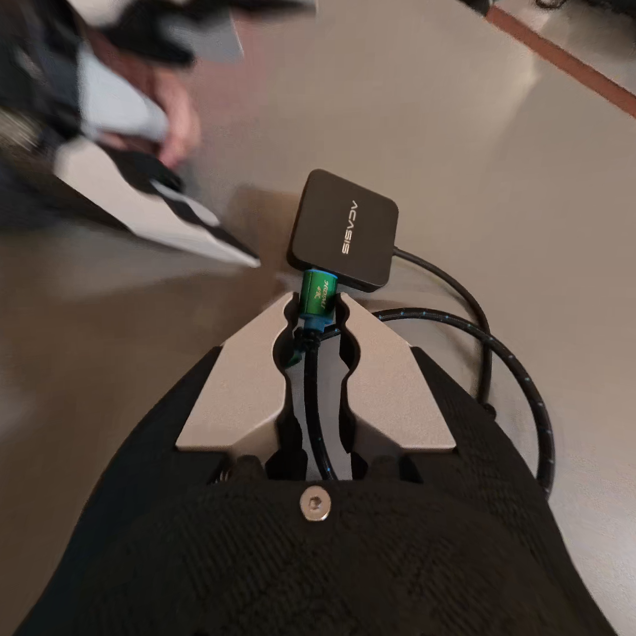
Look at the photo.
<question>By what amount is the spot at pixel 423,114 deeper than the spot at pixel 559,403, in centimeters? Answer in JSON.</question>
<answer>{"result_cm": 6.4}</answer>
<question>closer one? the spot at pixel 133,166 / the spot at pixel 491,273
Answer in JSON.</question>
<answer>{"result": "spot at pixel 133,166"}</answer>
<question>How far off is the spot at pixel 377,378 from whoever took this picture, in centimeters? Answer in JSON.</question>
<answer>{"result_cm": 8.3}</answer>
